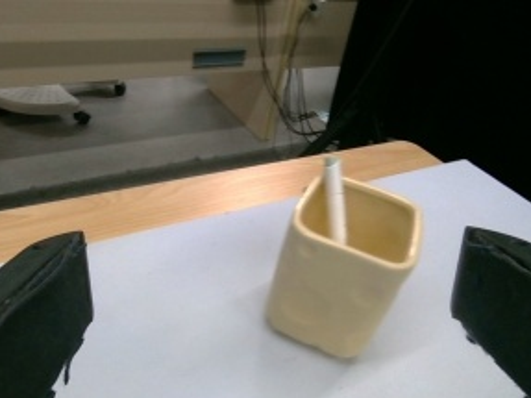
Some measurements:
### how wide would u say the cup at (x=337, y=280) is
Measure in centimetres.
7.6cm

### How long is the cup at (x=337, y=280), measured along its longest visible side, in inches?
5.0in

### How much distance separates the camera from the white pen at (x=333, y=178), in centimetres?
29.3cm

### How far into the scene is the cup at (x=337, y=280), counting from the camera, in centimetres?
26.0cm

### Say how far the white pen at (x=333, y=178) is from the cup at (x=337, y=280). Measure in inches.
3.0in

